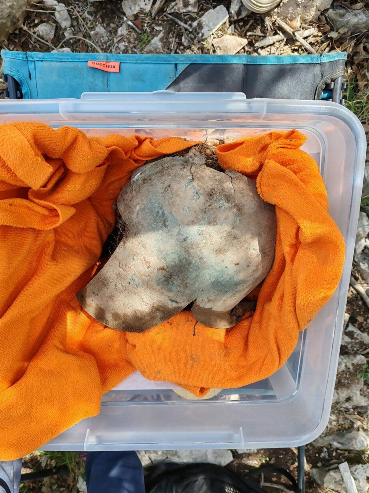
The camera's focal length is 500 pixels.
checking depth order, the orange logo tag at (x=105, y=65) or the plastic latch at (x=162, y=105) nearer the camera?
the plastic latch
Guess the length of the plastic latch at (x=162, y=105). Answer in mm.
about 239 mm
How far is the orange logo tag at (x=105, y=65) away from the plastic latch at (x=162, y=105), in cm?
about 16.3 cm
